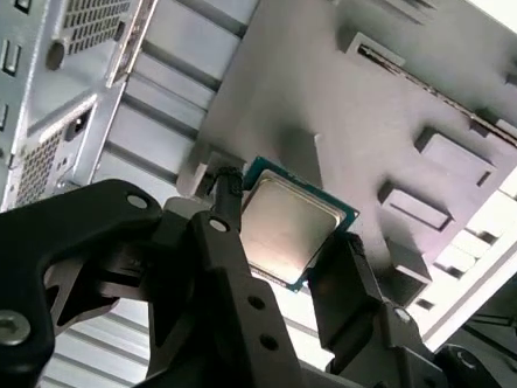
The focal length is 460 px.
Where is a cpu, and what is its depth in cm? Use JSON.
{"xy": [288, 223], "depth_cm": 15.1}
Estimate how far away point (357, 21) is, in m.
0.293
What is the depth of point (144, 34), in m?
0.304
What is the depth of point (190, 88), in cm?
32.7
